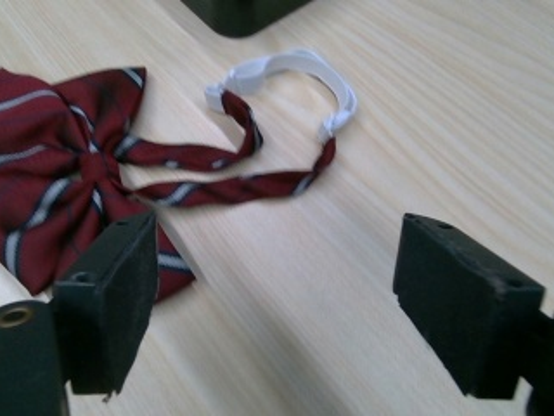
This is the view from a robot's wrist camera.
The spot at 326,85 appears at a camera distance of 21.3 cm.
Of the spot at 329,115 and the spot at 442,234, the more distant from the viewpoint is the spot at 329,115.
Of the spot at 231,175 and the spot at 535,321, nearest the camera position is the spot at 535,321.
